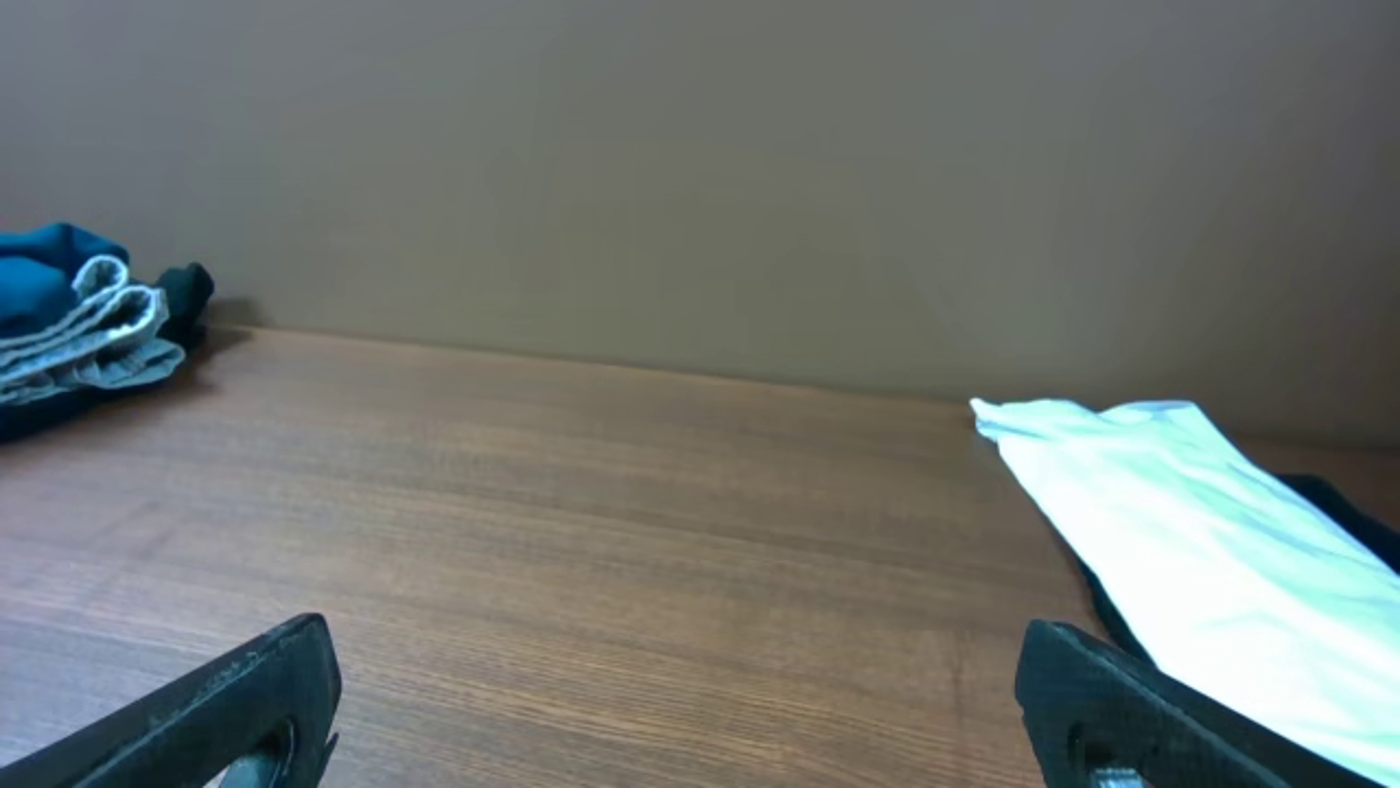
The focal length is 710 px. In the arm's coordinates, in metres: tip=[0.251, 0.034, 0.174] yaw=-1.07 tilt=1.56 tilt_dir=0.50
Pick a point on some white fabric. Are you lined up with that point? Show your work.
White fabric: at (1256, 600)
Spot straight below the gripper: below the image
Offset right in the image ≈ 0.293 m
Offset up in the image ≈ 0.213 m
Image right, in the arm's axes = (cos(yaw), sin(yaw)) = (cos(-1.07), sin(-1.07)) = (0.480, -0.877)
Image up, in the arm's axes = (-sin(yaw), cos(yaw)) = (0.877, 0.480)
Move = offset right * image right + offset up * image up = 0.293 * (0.480, -0.877) + 0.213 * (0.877, 0.480) = (0.327, -0.155) m
Goal = tip + move = (0.251, 0.034) + (0.327, -0.155) = (0.578, -0.121) m
Length of the move = sqrt(0.327^2 + (-0.155)^2) = 0.362 m
Lined up (within 0.02 m)? 0.362 >= 0.02, so no
